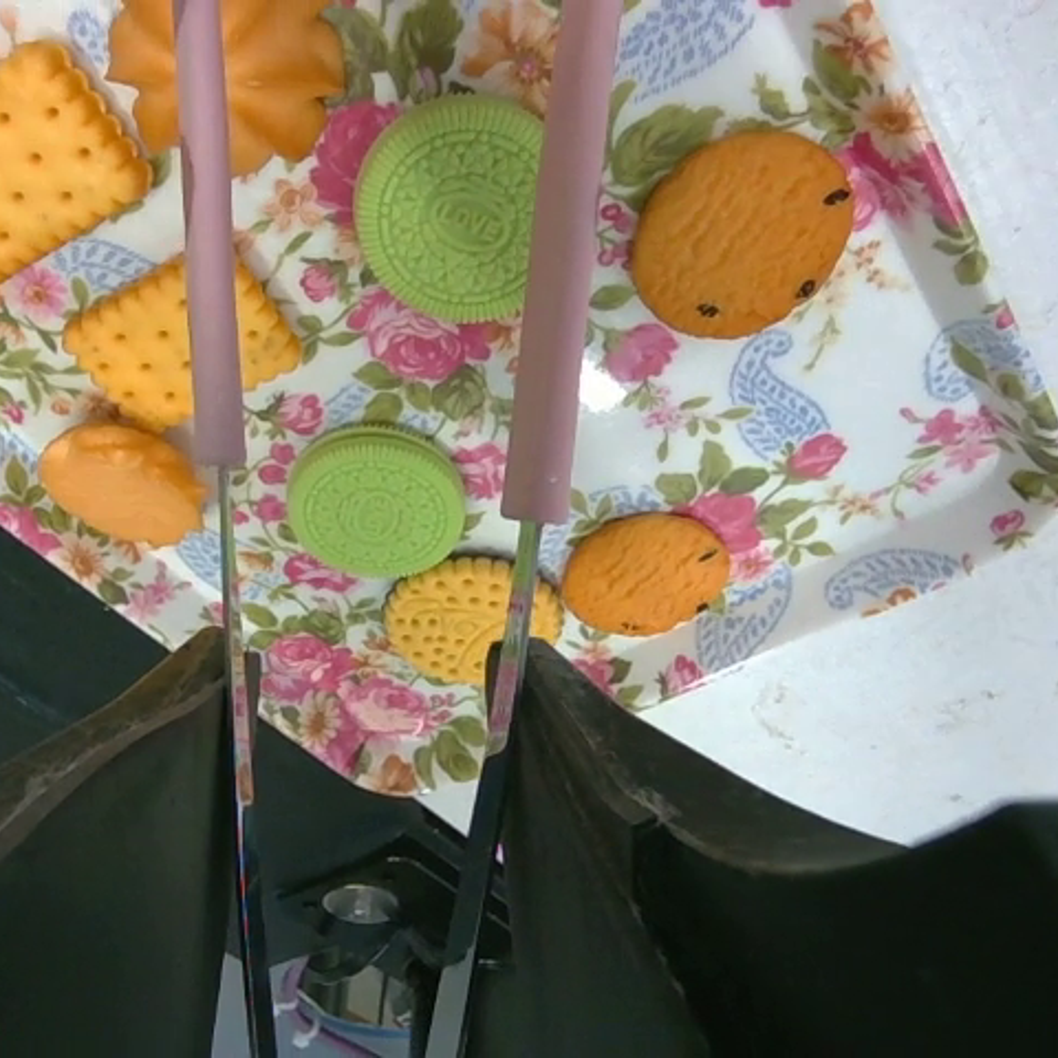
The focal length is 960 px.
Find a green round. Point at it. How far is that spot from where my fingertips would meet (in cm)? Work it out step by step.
Where the fingertips would meet: at (368, 645), depth ~ 14.9 cm
Green round: at (450, 166), depth ~ 18.0 cm
Ahead = object depth - fingertip depth = 18.0 - 14.9 = 3.1 cm
Right of the fingertips ~ 1.5 cm
Down from the fingertips ~ -8.6 cm
Distance = sqrt(ahead**2 + right**2 + down**2) = sqrt(3.1**2 + 1.5**2 + (-8.6)**2) = 9.3 cm
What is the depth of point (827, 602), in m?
0.249
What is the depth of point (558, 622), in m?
0.264
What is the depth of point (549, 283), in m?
0.118
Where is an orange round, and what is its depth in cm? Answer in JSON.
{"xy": [748, 219], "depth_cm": 18.5}
